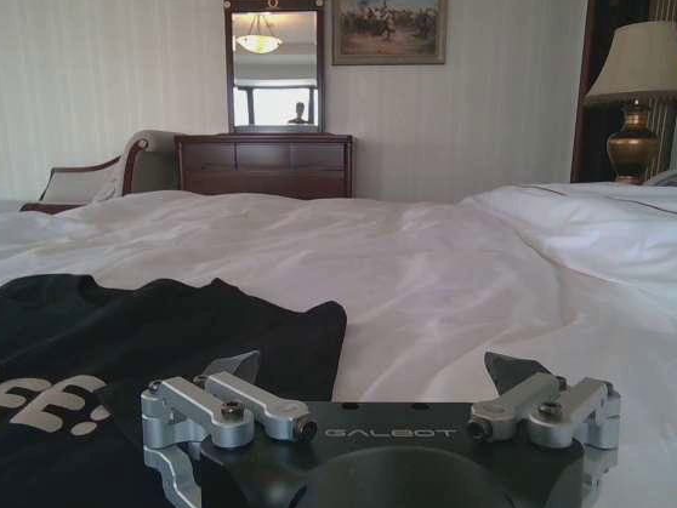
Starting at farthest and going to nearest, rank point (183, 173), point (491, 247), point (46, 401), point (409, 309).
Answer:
point (183, 173), point (491, 247), point (409, 309), point (46, 401)

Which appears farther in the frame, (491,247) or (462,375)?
(491,247)

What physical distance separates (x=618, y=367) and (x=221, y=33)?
360.8 cm

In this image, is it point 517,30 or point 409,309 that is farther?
point 517,30

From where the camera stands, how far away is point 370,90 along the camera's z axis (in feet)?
11.041

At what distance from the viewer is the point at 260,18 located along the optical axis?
329.1 centimetres

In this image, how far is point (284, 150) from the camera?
303.3 centimetres

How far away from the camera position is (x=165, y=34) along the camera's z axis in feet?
11.191

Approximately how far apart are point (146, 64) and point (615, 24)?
321.3cm

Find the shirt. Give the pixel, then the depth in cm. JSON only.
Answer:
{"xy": [127, 320], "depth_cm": 42.6}

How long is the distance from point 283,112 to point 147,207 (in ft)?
7.494

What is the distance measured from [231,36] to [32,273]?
314.3 centimetres

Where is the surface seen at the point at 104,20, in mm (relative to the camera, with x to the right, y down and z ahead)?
(-1678, -1686, 3427)

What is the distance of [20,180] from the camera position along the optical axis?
373.3cm

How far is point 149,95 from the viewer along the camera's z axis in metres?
3.510

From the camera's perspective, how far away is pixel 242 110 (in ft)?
11.289

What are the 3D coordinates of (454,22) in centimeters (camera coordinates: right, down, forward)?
(79.5, -159.1, 321.8)

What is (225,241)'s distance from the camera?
2.668ft
